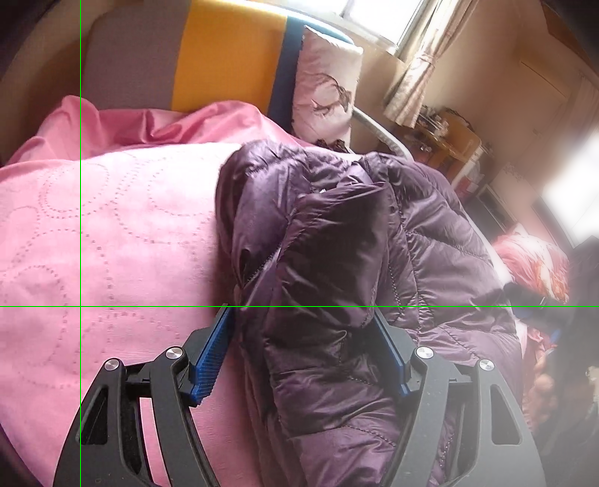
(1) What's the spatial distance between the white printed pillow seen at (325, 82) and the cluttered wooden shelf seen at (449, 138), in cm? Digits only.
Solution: 169.1
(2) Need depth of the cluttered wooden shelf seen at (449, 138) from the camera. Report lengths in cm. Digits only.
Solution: 169.1
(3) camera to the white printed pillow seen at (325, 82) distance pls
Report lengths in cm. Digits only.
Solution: 74.1
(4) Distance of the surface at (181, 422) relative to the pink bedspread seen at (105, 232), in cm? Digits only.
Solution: 21.2
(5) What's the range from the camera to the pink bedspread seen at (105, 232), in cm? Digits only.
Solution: 16.7
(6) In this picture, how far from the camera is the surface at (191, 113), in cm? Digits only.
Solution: 66.3
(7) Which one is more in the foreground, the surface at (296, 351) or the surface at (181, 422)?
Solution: surface at (181, 422)
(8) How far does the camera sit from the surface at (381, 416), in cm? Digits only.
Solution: 7.0
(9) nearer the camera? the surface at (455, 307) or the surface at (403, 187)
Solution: surface at (455, 307)
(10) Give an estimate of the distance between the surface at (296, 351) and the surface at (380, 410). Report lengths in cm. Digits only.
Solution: 4.4
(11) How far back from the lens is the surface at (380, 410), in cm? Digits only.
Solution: 7.2
